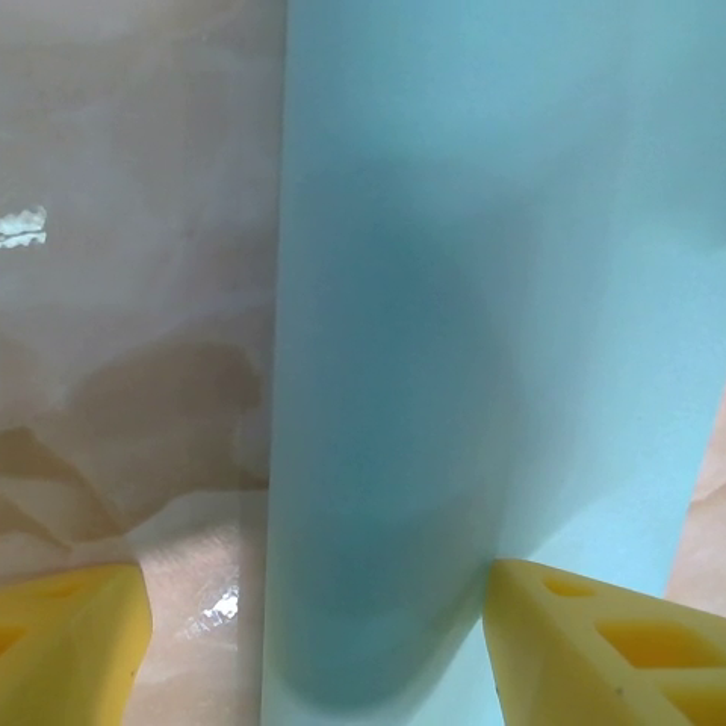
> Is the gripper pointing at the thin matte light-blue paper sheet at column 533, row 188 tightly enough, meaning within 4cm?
no
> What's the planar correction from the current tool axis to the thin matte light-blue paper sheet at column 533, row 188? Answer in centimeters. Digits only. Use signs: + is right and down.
[3.0, -5.9]
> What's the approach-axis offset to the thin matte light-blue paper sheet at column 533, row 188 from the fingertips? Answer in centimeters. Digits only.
1.4
